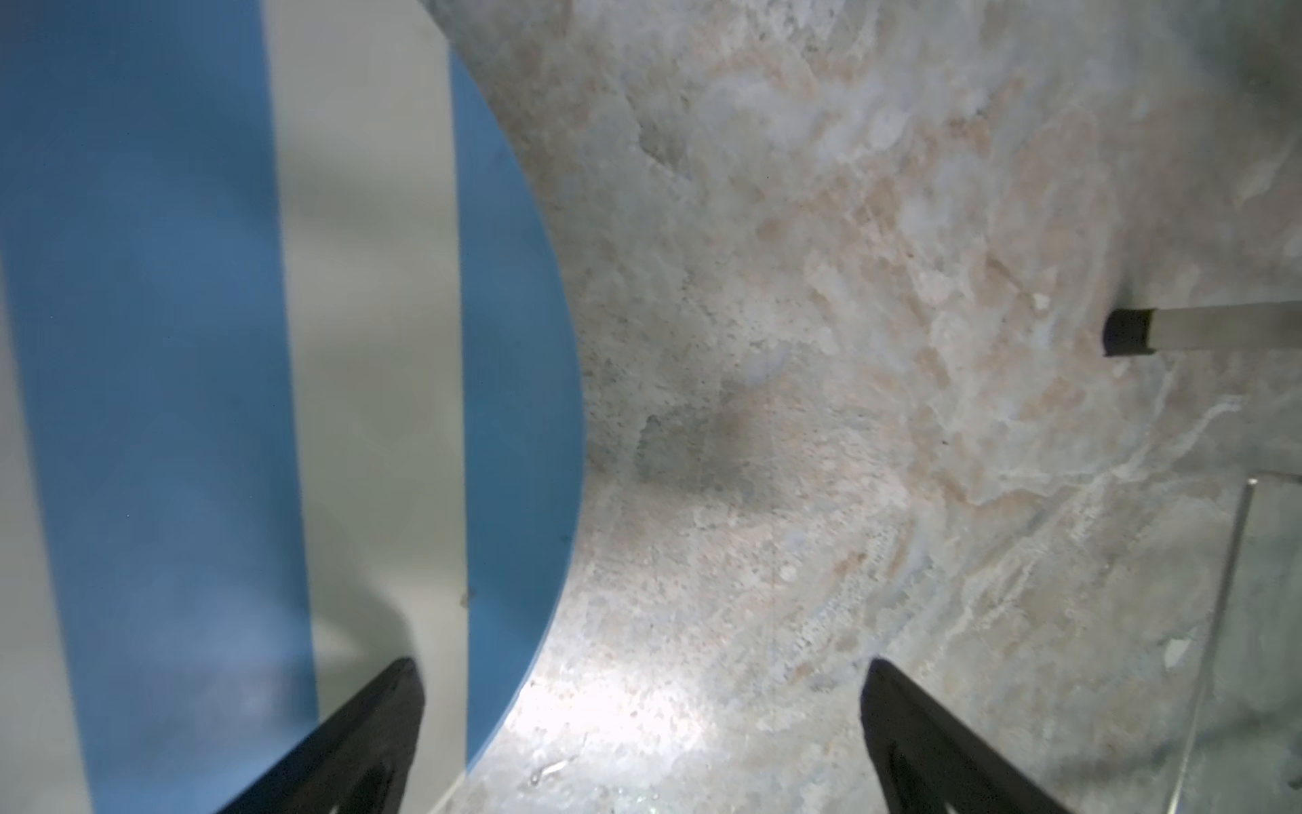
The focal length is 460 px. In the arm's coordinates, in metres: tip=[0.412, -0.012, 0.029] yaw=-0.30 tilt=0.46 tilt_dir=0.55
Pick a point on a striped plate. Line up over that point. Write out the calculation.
Striped plate: pixel (154, 353)
Spot straight below the gripper: (609, 621)
Gap right in the picture ~ -0.079 m
Gap up in the picture ~ 0.063 m
Picture right, in the arm's axes = (cos(yaw), sin(yaw)) = (cos(-0.30), sin(-0.30)) = (0.955, -0.296)
Picture up, in the arm's axes = (-sin(yaw), cos(yaw)) = (0.296, 0.955)
Move = gap right * picture right + gap up * picture up = -0.079 * (0.955, -0.296) + 0.063 * (0.296, 0.955) = (-0.057, 0.084) m
New position = tip + move = (0.412, -0.012) + (-0.057, 0.084) = (0.355, 0.072) m
Length of the move = sqrt((-0.057)**2 + 0.084**2) = 0.102 m
Lined up already (within 0.02 m)? 0.102 >= 0.02, so no
